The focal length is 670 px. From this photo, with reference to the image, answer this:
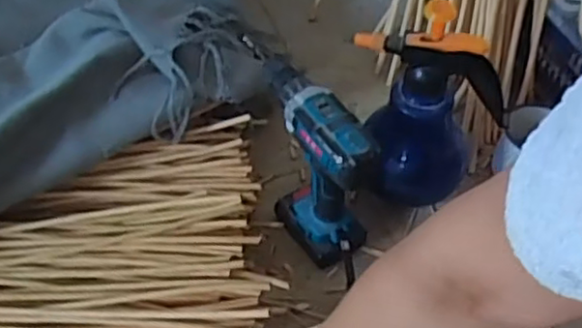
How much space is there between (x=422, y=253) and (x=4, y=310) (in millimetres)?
493

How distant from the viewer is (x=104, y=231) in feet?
2.548

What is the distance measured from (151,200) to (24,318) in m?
0.193

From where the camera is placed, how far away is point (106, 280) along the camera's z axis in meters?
0.732

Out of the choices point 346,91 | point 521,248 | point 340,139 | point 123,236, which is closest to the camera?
point 521,248

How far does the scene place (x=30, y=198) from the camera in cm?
79.5

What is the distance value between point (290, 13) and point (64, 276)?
56.9 cm

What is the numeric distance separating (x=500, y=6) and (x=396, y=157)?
0.333m

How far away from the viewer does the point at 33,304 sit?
0.700 m

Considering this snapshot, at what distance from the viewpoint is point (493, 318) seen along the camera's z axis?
368 mm

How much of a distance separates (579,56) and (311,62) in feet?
1.298

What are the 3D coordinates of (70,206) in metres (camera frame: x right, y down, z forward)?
(-0.261, 0.050, 0.795)

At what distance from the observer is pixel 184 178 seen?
0.825 m

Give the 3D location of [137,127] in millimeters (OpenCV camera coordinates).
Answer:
(-187, -45, 819)

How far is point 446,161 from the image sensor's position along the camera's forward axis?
79.8 cm

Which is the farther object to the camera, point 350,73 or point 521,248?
point 350,73

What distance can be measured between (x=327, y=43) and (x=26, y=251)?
56.6cm

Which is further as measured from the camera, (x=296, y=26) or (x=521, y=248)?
(x=296, y=26)

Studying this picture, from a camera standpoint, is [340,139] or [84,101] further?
[84,101]

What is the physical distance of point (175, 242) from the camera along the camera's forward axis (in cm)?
76.7

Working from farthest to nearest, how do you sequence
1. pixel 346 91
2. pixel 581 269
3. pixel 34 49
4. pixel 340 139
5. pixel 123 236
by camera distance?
pixel 346 91 → pixel 34 49 → pixel 123 236 → pixel 340 139 → pixel 581 269

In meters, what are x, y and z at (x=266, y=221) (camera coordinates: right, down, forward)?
(-0.031, 0.073, 0.855)

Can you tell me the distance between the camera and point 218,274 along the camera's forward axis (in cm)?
73.2
